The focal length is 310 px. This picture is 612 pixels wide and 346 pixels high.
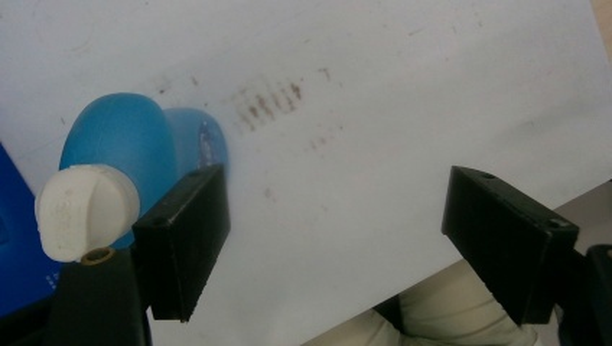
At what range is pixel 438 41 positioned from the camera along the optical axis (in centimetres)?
30.6

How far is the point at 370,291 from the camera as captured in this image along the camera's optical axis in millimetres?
330

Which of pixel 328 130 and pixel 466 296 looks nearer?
pixel 328 130

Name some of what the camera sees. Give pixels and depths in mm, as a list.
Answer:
- blue bottle (124, 149): 135 mm
- white paper sheet (376, 108): 309 mm
- white cap (81, 209): 109 mm

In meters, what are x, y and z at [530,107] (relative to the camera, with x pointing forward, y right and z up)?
(0.323, 0.233, 0.069)

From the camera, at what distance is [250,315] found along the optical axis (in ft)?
1.055

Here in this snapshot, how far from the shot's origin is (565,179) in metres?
0.336

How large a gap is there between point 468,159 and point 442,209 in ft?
0.192

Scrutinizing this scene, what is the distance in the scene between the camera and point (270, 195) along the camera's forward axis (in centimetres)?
31.0

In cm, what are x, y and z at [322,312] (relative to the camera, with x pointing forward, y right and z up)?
(32.8, 1.7, -14.6)

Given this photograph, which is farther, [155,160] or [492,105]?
[492,105]

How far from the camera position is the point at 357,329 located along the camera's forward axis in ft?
1.524

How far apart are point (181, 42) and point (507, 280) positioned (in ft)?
0.994

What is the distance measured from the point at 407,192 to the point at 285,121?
0.471 feet

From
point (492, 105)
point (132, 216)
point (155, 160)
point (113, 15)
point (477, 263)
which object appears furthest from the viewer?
point (492, 105)

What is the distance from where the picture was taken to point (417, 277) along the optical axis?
13.08 inches

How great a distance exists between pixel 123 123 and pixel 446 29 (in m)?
0.300

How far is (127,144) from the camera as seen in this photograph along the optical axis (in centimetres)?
13.7
